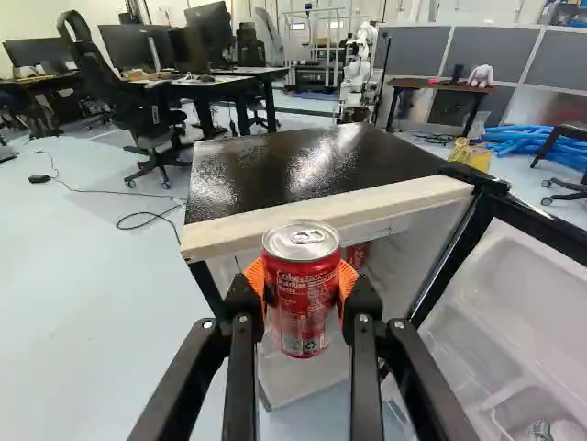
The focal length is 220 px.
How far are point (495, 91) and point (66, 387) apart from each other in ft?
14.290

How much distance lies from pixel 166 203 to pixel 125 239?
16.98 inches

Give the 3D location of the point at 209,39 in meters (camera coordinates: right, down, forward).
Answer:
(-0.787, -1.620, 1.827)

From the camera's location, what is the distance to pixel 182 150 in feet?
8.576

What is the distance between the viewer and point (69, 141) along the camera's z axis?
10.008ft

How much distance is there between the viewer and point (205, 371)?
0.116 meters

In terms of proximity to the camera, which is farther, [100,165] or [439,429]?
[100,165]

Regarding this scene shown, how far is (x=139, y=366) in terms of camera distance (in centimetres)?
84.6

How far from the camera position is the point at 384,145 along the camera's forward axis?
0.485m

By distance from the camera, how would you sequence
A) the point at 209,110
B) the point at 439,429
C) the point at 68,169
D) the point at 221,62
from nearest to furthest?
the point at 439,429 → the point at 221,62 → the point at 68,169 → the point at 209,110

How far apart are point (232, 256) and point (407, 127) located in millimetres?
3640

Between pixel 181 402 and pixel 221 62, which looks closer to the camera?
pixel 181 402

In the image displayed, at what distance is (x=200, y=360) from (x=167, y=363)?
1.005m

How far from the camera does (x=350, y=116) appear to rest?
2893 millimetres

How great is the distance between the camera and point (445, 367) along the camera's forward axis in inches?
17.35

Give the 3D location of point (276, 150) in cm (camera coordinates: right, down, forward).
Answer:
(-5.5, -17.3, 47.2)

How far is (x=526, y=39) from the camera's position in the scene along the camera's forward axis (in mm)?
2232

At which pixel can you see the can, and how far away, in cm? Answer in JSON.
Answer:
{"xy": [303, 313], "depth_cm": 16.0}
